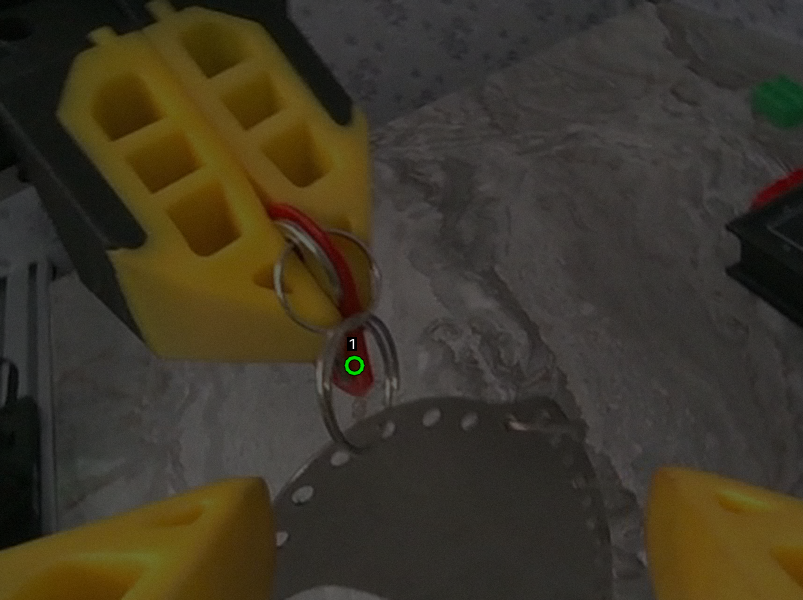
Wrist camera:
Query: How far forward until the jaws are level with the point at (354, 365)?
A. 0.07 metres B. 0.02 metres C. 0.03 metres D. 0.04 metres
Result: D. 0.04 metres
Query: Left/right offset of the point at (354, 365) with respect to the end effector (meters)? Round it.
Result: 0.02 metres left.
